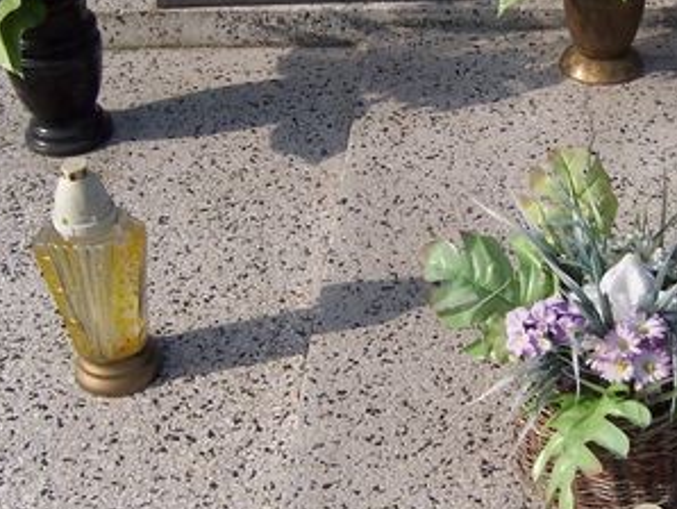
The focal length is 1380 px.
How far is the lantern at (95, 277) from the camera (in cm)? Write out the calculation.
Endpoints: (80, 158), (104, 396)
Real span ~ 25.1 cm
Span in pixels = sqrt((104 - 80)**2 + (396 - 158)**2) = 239 px
Distance from the camera = focal length * real span / span in pixels = 1380 * 25.1 / 239 = 144.9 cm
